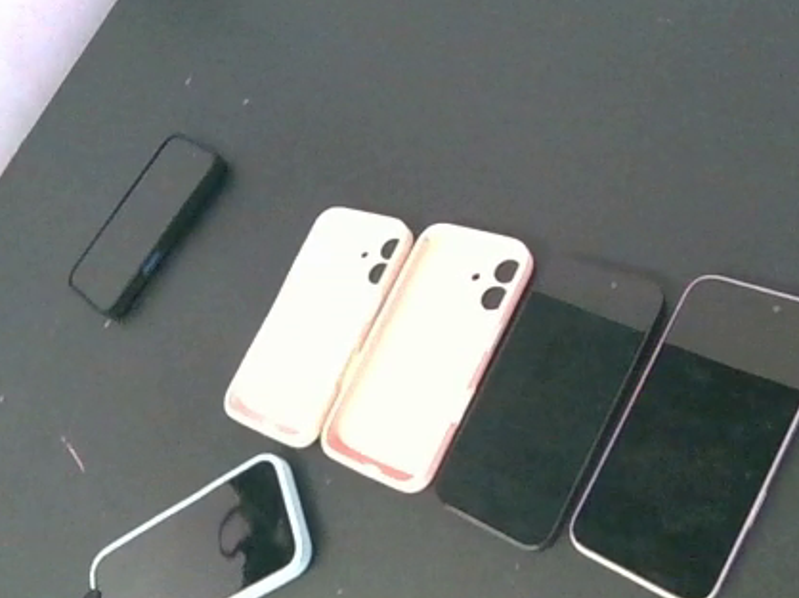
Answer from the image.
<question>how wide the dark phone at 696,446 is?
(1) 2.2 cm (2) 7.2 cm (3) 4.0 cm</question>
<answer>2</answer>
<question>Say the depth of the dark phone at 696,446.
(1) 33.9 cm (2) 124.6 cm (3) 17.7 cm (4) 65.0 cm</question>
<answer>1</answer>
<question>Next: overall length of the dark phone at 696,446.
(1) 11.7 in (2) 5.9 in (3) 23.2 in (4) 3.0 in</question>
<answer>2</answer>
